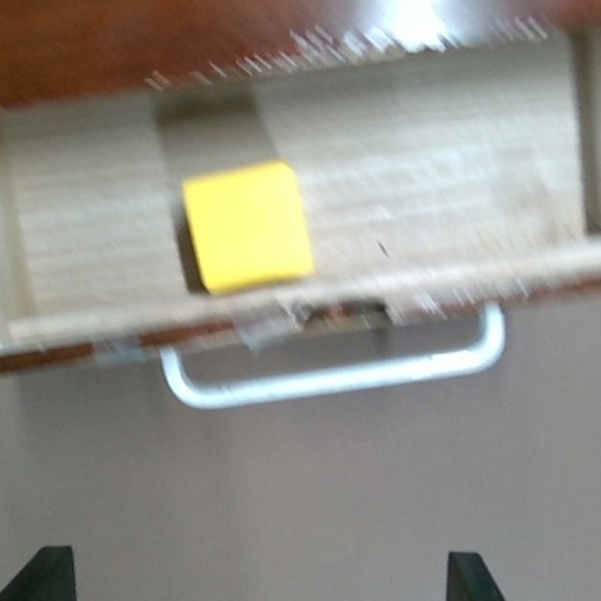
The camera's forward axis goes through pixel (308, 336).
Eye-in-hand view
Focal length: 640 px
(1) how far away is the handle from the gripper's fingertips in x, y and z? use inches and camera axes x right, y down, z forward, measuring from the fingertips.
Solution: (1.0, -1.5, 7.3)
